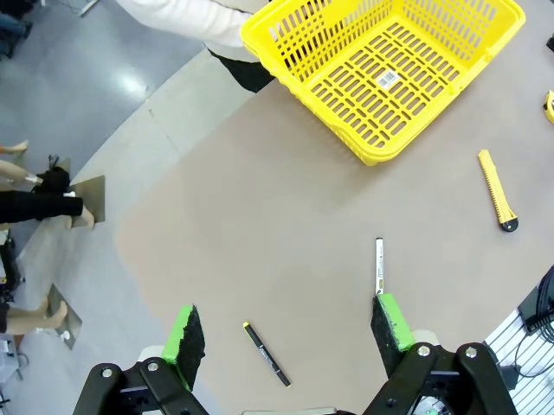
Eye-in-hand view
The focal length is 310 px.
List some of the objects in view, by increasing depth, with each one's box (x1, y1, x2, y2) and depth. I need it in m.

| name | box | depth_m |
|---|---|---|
| yellow utility knife | [479, 150, 519, 232] | 0.410 |
| black marker pen | [243, 322, 291, 387] | 0.487 |
| yellow plastic basket | [242, 0, 525, 165] | 0.502 |
| mannequin leg | [5, 302, 68, 335] | 1.307 |
| mannequin leg | [0, 141, 29, 155] | 1.931 |

